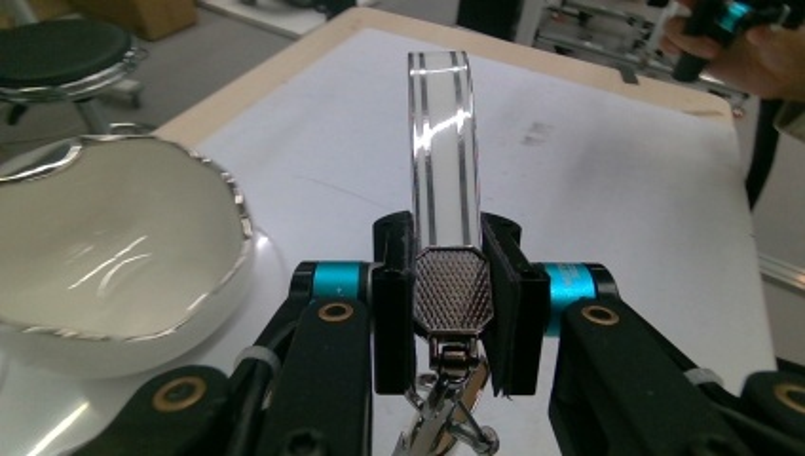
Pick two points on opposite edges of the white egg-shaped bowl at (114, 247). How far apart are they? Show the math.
Actual size ≈ 13.0 cm
Edge pixels: (128, 135), (128, 373)
Apparent size = 373 - 135 = 238 px
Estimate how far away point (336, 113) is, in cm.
46.4
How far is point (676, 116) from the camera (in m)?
0.52
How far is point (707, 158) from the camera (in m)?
0.46
